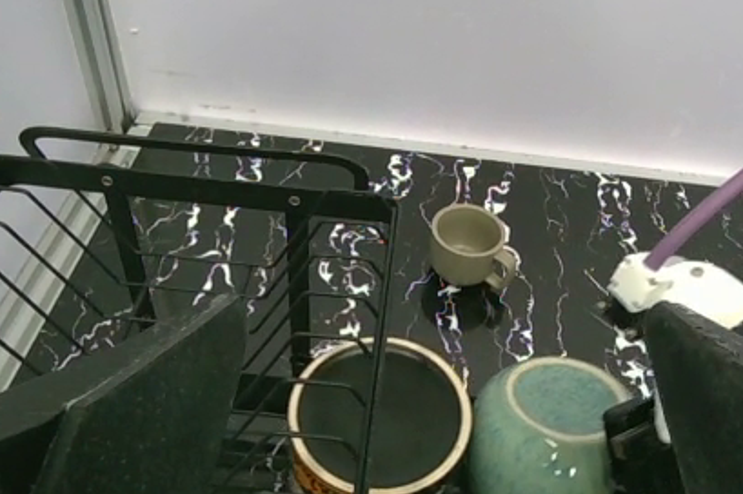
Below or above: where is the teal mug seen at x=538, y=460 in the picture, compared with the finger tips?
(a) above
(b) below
b
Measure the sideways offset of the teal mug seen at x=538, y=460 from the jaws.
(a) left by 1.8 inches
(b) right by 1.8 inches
b
